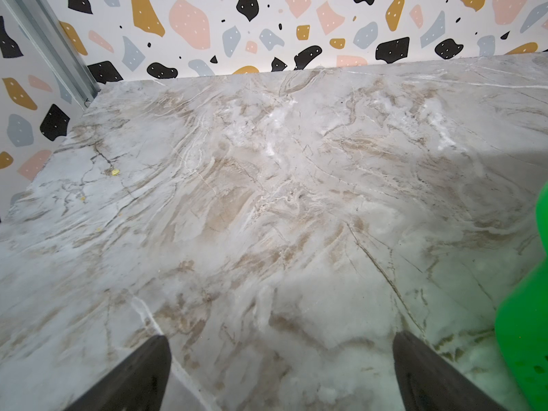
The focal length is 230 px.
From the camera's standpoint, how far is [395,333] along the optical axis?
146 millimetres

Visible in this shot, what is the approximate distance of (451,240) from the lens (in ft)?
0.602

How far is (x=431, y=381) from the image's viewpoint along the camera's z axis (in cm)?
6.7

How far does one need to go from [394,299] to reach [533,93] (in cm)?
36.7

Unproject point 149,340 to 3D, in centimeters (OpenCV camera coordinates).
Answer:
(-8.0, 8.2, 14.8)

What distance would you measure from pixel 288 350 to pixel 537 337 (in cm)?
12.7

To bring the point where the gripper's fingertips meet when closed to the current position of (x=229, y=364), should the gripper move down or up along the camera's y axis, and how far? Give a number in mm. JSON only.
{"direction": "down", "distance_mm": 40}

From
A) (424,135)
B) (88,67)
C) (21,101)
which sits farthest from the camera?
(88,67)

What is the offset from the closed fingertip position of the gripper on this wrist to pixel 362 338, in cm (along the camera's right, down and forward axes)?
(5.5, 2.8, 5.2)

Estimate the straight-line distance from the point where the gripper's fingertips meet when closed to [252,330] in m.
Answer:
0.067

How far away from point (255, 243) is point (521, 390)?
7.26 inches

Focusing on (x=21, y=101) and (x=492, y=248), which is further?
(x=21, y=101)

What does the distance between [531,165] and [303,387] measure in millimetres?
298

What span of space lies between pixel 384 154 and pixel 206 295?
219mm

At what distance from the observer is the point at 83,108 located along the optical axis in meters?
0.392

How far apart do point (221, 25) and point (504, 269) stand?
0.430 m

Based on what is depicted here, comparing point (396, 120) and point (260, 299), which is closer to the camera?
point (260, 299)

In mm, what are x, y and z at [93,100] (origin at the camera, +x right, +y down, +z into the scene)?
(-268, -146, 357)

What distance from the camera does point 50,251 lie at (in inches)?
7.88

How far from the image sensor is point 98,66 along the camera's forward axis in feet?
1.234

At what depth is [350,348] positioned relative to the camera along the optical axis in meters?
0.143

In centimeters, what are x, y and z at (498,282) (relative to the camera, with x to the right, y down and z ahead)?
(16.5, 5.2, 16.2)

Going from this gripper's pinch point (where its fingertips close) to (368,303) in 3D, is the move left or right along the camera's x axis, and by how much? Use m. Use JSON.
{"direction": "right", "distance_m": 0.064}

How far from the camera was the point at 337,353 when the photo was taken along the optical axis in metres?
0.142

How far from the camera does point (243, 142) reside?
275mm

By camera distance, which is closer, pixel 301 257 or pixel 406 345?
pixel 406 345

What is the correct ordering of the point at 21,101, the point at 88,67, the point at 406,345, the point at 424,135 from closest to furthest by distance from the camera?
the point at 406,345 < the point at 424,135 < the point at 21,101 < the point at 88,67
